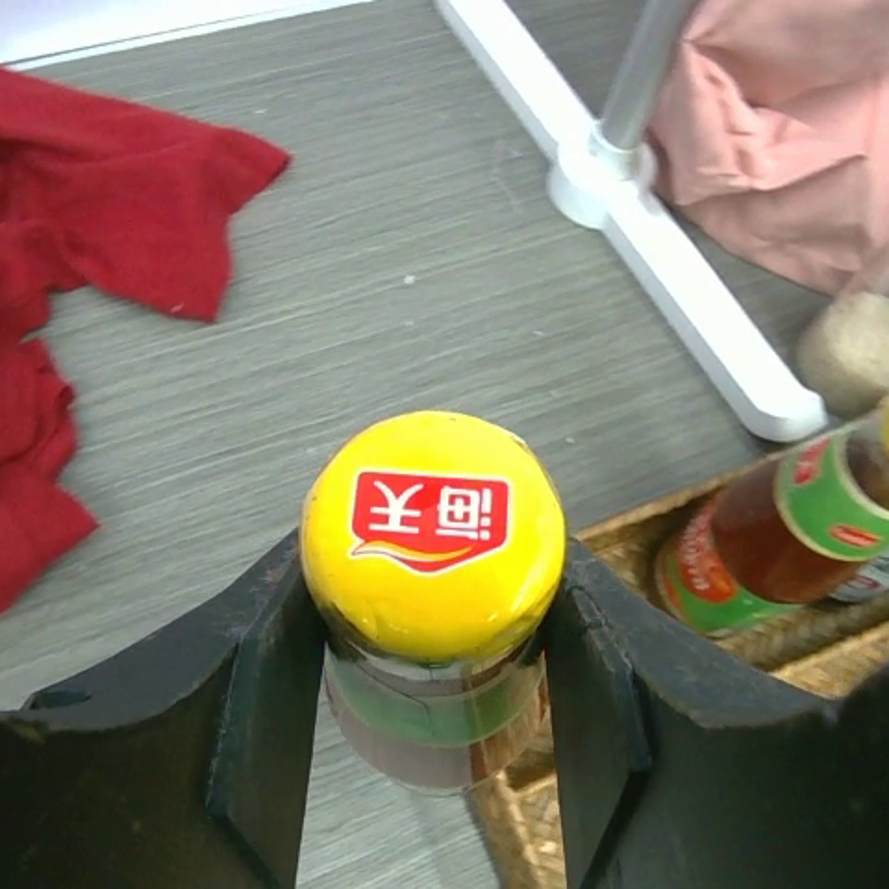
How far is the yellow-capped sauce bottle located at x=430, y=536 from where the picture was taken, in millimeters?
107 mm
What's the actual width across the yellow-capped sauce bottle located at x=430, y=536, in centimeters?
3.2 cm
